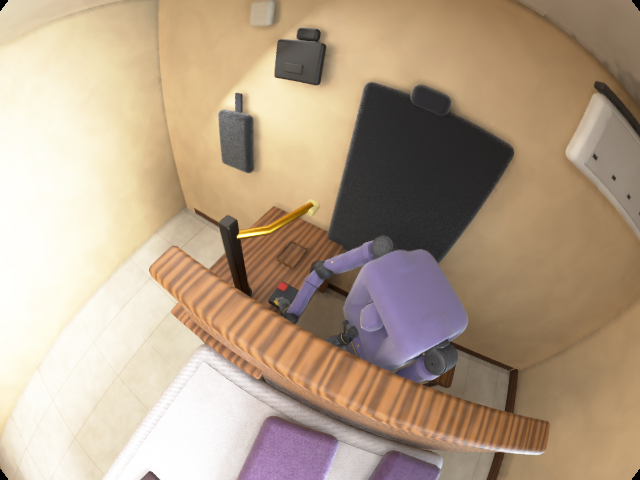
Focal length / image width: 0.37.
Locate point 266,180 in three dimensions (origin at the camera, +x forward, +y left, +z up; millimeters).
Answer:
(1843, 433, 481)

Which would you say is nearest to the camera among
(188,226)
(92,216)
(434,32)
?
(434,32)

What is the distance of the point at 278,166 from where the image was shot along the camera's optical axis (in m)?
1.69

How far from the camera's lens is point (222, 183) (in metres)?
2.15

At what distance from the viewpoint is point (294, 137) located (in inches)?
57.51

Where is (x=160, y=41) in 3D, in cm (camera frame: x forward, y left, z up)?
(126.6, 146.4, 182.2)

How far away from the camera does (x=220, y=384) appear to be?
3.785 feet

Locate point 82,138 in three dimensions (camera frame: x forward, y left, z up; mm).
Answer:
(1160, 2044, 874)

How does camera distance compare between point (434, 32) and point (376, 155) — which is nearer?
point (434, 32)

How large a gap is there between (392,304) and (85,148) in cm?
256.8

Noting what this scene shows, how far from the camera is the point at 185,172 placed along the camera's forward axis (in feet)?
7.72

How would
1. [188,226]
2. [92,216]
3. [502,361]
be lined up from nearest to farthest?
[92,216] → [502,361] → [188,226]

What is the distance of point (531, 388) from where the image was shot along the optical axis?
147.2 cm

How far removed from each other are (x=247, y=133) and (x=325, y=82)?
0.68 m

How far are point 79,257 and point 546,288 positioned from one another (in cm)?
417.1

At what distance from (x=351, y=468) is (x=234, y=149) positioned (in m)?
2.31

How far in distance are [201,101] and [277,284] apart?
1.62 meters

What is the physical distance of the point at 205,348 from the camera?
1.30m

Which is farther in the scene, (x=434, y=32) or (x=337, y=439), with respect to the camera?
(x=337, y=439)

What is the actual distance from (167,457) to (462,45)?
2.64 m

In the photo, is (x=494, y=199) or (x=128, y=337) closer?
(x=494, y=199)

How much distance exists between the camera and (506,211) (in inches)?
42.08

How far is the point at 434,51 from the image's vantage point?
2.504 ft
